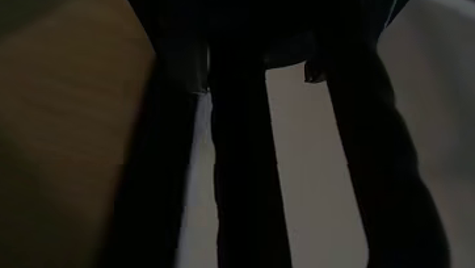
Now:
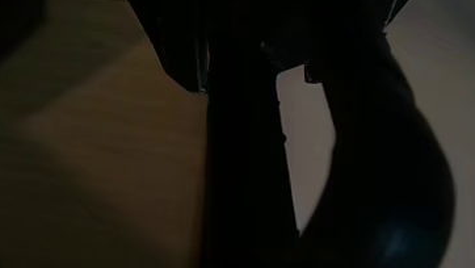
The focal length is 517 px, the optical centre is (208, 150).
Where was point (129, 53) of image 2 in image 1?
[74, 7]
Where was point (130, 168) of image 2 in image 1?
[57, 126]
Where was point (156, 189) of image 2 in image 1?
[81, 151]
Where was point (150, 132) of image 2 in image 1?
[83, 92]
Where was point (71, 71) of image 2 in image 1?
[10, 14]
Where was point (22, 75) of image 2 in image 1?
out of view
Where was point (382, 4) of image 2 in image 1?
on the gripper
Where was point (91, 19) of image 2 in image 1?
out of view
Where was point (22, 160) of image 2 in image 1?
out of view
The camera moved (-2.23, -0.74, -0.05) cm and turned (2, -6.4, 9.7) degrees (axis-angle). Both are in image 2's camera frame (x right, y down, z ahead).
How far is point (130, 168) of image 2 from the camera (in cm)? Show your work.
In image 1: (57, 126)
Lens distortion: small
Without the rotation = (57, 126) rotated by (-2, 6.4, -9.7) degrees = (117, 165)
Disparity in x = 117 − 130 = -13 px
Pixels from centre = 117 − 208 = -91 px
Depth = (focal length × move right − pixels from centre × move ahead) ÷ disparity = (517 × (-2.23) − (-91) × (-0.05)) ÷ (-13) = (-1152.91 − 4.55) ÷ (-13) = -1157.46 ÷ (-13) = 89.0 cm
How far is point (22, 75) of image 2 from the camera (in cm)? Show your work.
In image 1: out of view, so can't triangulate
Estimated depth ≈ 80.4 cm
